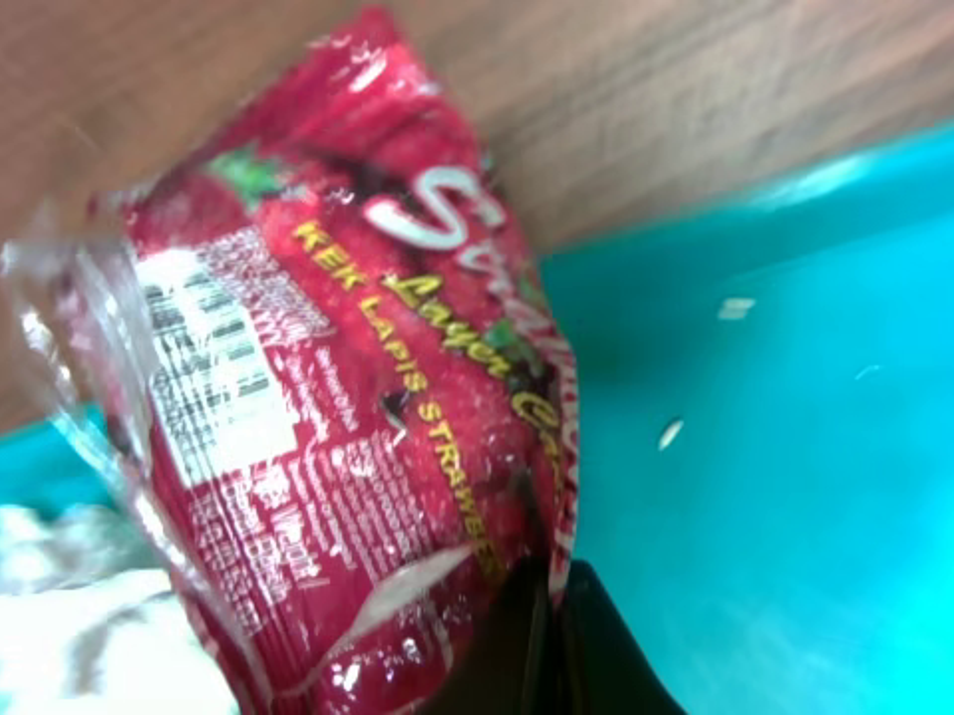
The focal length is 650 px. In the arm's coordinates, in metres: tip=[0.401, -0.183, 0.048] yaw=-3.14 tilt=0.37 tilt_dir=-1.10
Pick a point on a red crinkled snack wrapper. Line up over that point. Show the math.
Red crinkled snack wrapper: at (317, 358)
Going straight down, the gripper lands at: (588, 482)
Error right in the picture ≈ -0.041 m
Error up in the picture ≈ 0.032 m
Picture right, in the arm's axes = (cos(yaw), sin(yaw)) = (cos(-3.14), sin(-3.14)) = (-1.000, -0.002)
Picture up, in the arm's axes = (-sin(yaw), cos(yaw)) = (0.002, -1.000)
Move = error right × picture right + error up × picture up = -0.041 × (-1.000, -0.002) + 0.032 × (0.002, -1.000) = (0.041, -0.032) m
Target = tip + move = (0.401, -0.183) + (0.041, -0.032) = (0.442, -0.215) m
Length of the move = √(0.041² + (-0.032)²) = 0.052 m
Lined up before the move (within 0.02 m)? 0.052 ≥ 0.02, so no
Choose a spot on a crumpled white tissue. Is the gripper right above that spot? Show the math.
Crumpled white tissue: at (36, 626)
Going straight down, the gripper lands at: (588, 482)
Error right in the picture ≈ -0.141 m
Error up in the picture ≈ -0.045 m
Picture right, in the arm's axes = (cos(yaw), sin(yaw)) = (cos(-3.14), sin(-3.14)) = (-1.000, -0.002)
Picture up, in the arm's axes = (-sin(yaw), cos(yaw)) = (0.002, -1.000)
Move = error right × picture right + error up × picture up = -0.141 × (-1.000, -0.002) + (-0.045) × (0.002, -1.000) = (0.141, 0.045) m
Target = tip + move = (0.401, -0.183) + (0.141, 0.045) = (0.542, -0.138) m
Length of the move = √(0.141² + 0.045²) = 0.148 m
Lined up (within 0.02 m)? 0.148 ≥ 0.02, so no
